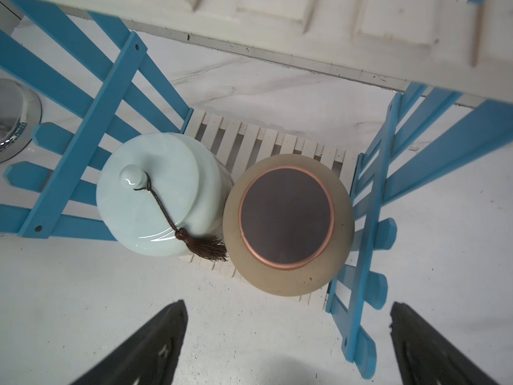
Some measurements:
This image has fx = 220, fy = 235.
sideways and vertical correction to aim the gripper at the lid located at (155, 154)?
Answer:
12.6 centimetres left; 2.8 centimetres up
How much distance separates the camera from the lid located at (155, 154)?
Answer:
20.3 centimetres
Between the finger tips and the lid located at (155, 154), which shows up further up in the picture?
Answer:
the lid located at (155, 154)
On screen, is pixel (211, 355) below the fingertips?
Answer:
yes
